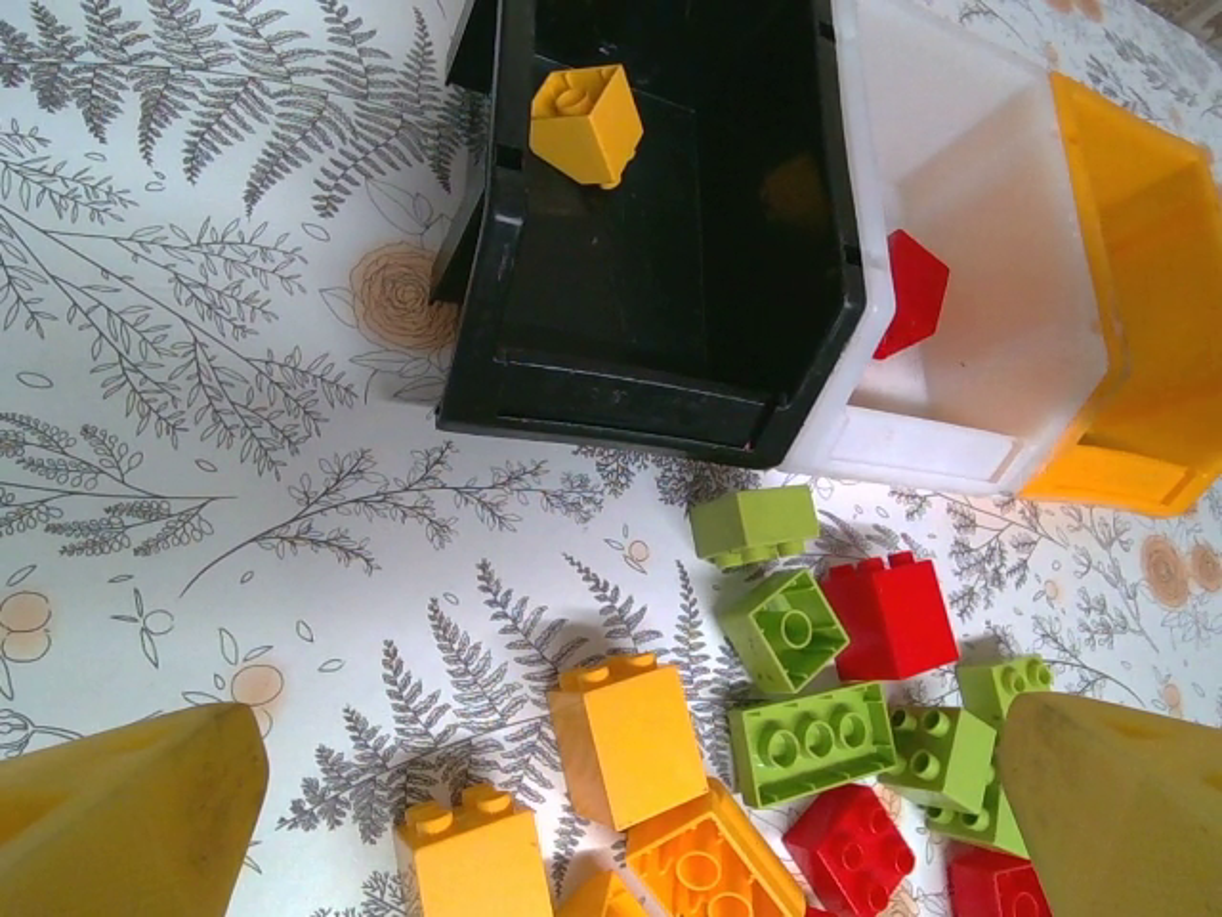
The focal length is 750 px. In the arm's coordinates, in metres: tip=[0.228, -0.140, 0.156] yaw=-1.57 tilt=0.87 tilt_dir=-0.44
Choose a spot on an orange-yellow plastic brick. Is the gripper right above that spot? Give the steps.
Orange-yellow plastic brick: pixel (625, 736)
Where the gripper would land: (406, 716)
Gap right in the picture ≈ 0.056 m
Gap up in the picture ≈ -0.006 m
Picture right, in the arm's axes = (cos(yaw), sin(yaw)) = (cos(-1.57), sin(-1.57)) = (0.001, -1.000)
Picture up, in the arm's axes = (-sin(yaw), cos(yaw)) = (1.000, 0.001)
Move = gap right · picture right + gap up · picture up = 0.056 · (0.001, -1.000) + (-0.006) · (1.000, 0.001) = (-0.006, -0.056) m
Target = tip + move = (0.228, -0.140) + (-0.006, -0.056) = (0.222, -0.196) m
Distance to move = √((-0.006)² + (-0.056)²) = 0.056 m
Lined up (within 0.02 m)? 0.056 ≥ 0.02, so no
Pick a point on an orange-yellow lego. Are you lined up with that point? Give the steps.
Orange-yellow lego: pixel (587, 128)
Where the gripper would land: (406, 716)
Gap right in the picture ≈ 0.041 m
Gap up in the picture ≈ 0.197 m
Picture right, in the arm's axes = (cos(yaw), sin(yaw)) = (cos(-1.57), sin(-1.57)) = (0.001, -1.000)
Picture up, in the arm's axes = (-sin(yaw), cos(yaw)) = (1.000, 0.001)
Move = gap right · picture right + gap up · picture up = 0.041 · (0.001, -1.000) + 0.197 · (1.000, 0.001) = (0.197, -0.041) m
Target = tip + move = (0.228, -0.140) + (0.197, -0.041) = (0.425, -0.181) m
Distance to move = √(0.197² + (-0.041)²) = 0.201 m
Lined up (within 0.02 m)? 0.201 ≥ 0.02, so no
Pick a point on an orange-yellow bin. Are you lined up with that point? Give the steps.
Orange-yellow bin: pixel (1169, 392)
Where the gripper would land: (406, 716)
Gap right in the picture ≈ 0.350 m
Gap up in the picture ≈ 0.146 m
Picture right, in the arm's axes = (cos(yaw), sin(yaw)) = (cos(-1.57), sin(-1.57)) = (0.001, -1.000)
Picture up, in the arm's axes = (-sin(yaw), cos(yaw)) = (1.000, 0.001)
Move = gap right · picture right + gap up · picture up = 0.350 · (0.001, -1.000) + 0.146 · (1.000, 0.001) = (0.146, -0.350) m
Target = tip + move = (0.228, -0.140) + (0.146, -0.350) = (0.374, -0.490) m
Distance to move = √(0.146² + (-0.350)²) = 0.379 m
Lined up (within 0.02 m)? 0.379 ≥ 0.02, so no
